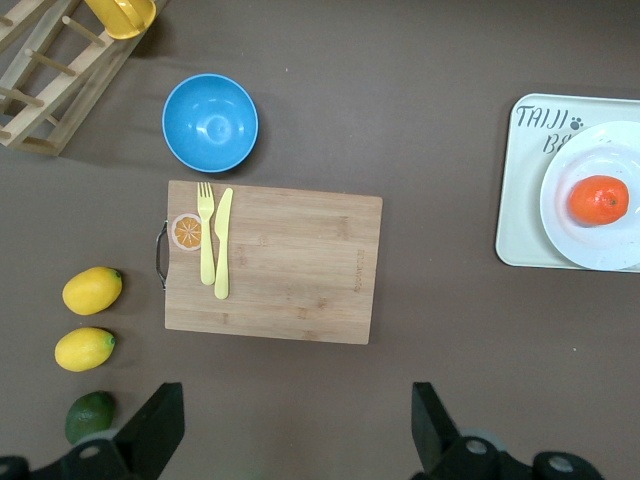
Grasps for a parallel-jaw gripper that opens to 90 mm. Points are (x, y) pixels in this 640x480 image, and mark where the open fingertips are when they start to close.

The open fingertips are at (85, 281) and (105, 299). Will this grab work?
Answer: No

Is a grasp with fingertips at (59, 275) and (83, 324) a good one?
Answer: No

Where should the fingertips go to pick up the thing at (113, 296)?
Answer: [[84, 264], [109, 313]]

